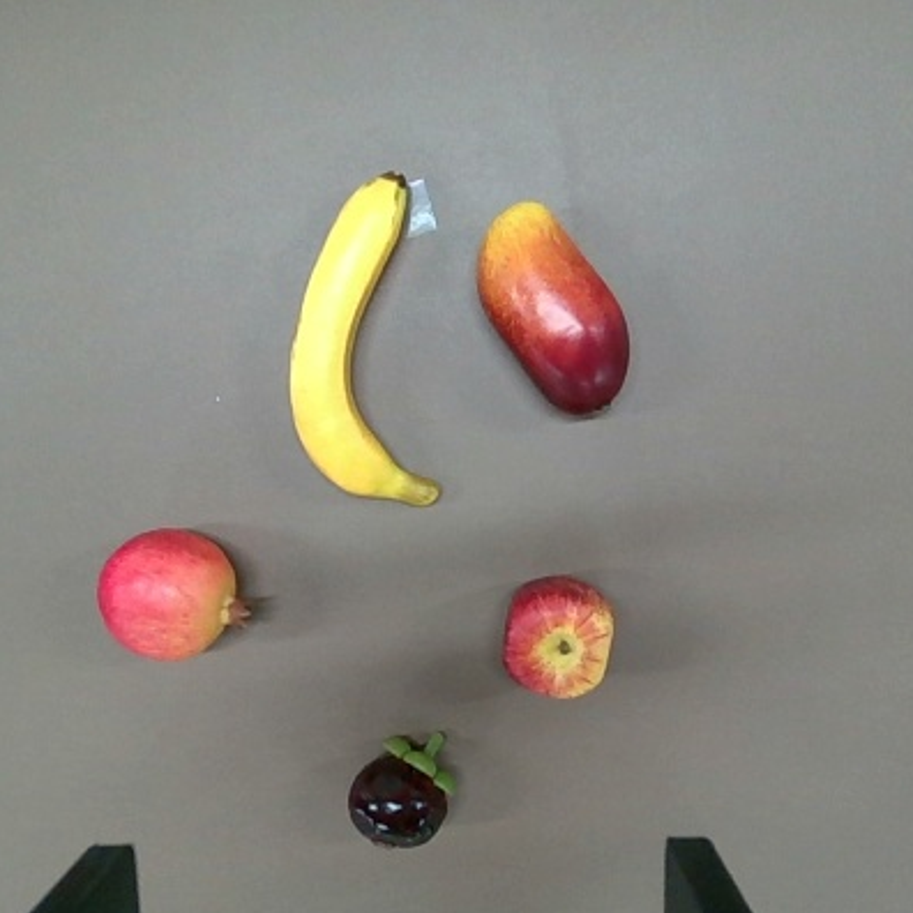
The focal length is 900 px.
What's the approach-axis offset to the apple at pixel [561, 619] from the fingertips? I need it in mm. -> Around 339 mm to go.
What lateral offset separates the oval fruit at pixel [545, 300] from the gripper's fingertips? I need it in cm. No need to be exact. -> I'd say 5 cm to the right.
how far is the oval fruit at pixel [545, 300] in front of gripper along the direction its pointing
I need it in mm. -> Around 326 mm forward.
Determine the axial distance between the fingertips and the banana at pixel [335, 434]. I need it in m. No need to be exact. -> I'd say 0.36 m.
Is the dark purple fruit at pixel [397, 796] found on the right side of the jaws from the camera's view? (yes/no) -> no
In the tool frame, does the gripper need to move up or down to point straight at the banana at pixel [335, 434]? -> For pointing at the banana at pixel [335, 434], the required vertical shift in the gripper frame is up.
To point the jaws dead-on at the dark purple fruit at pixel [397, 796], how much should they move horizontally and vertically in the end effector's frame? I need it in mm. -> It's 30 mm to the left and 135 mm down in the gripper's frame.
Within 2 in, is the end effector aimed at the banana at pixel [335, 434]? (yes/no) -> no
